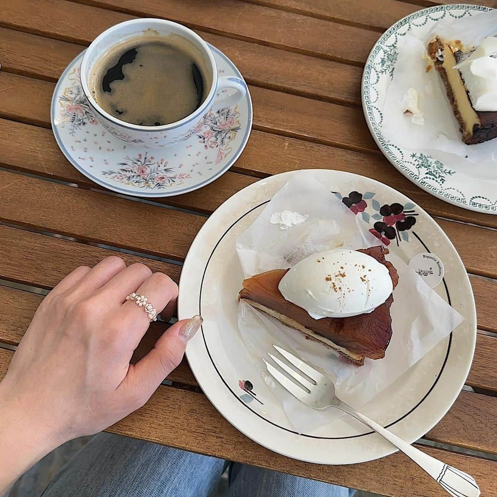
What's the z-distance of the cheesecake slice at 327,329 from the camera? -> approx. 19.2 in
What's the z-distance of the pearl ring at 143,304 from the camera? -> approx. 17.8 in
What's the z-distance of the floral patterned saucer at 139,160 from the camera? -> approx. 20.2 in
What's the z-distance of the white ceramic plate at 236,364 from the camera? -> approx. 18.5 in
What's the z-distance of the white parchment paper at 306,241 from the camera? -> approx. 20.0 in
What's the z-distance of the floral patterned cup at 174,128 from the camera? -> approx. 18.7 in
